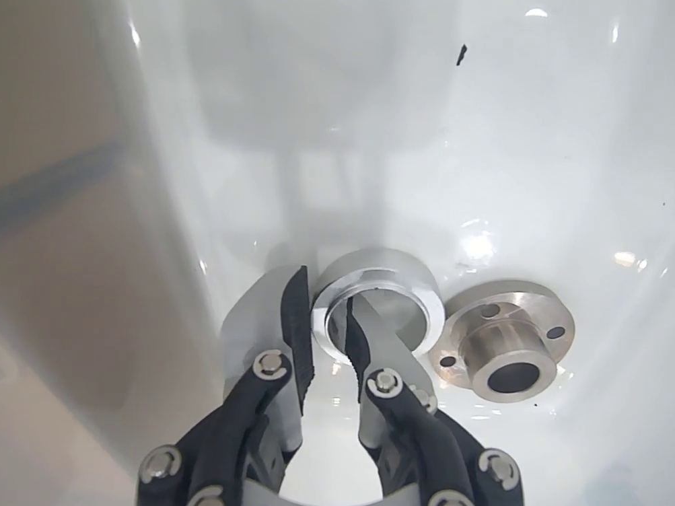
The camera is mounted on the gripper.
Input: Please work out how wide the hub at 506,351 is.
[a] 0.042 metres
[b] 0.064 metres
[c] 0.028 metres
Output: [a] 0.042 metres
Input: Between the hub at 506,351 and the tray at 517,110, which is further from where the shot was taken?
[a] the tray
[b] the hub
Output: [b] the hub
